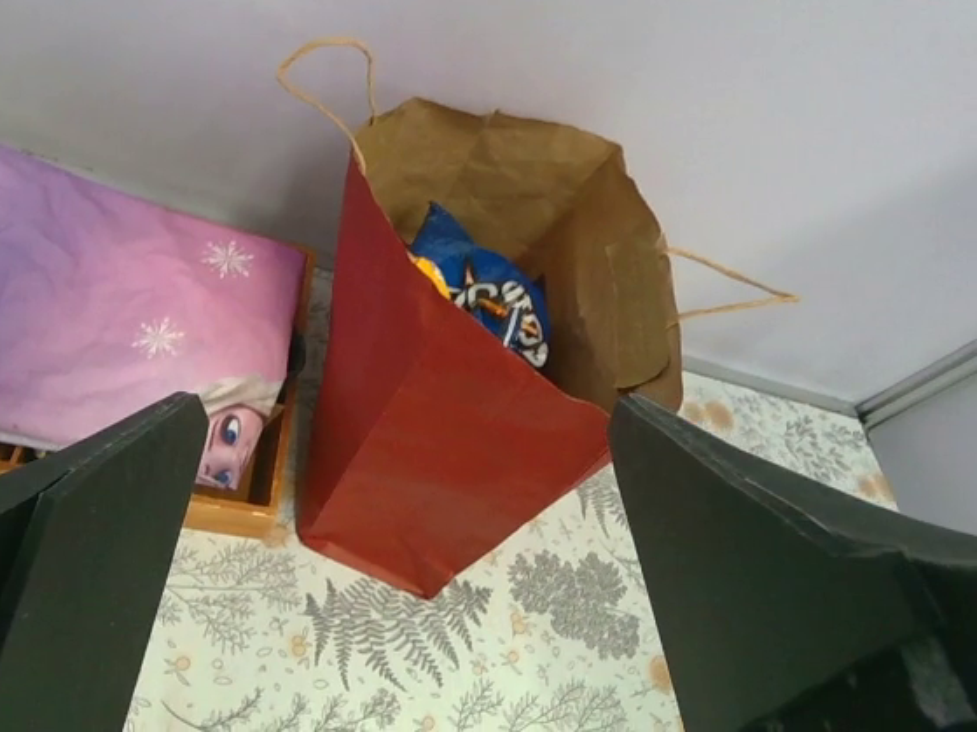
The forward distance from the fingertips along the tool axis to the red paper bag at pixel (436, 437) is 12.8cm.
The lateral move that lines the hand up with the red paper bag at pixel (436, 437) is 1.3cm right.
Counting only the direction the gripper points, the orange tray at pixel (245, 509) is ahead of the jaw tips by 12.1cm.
The orange tray at pixel (245, 509) lies to the gripper's left.
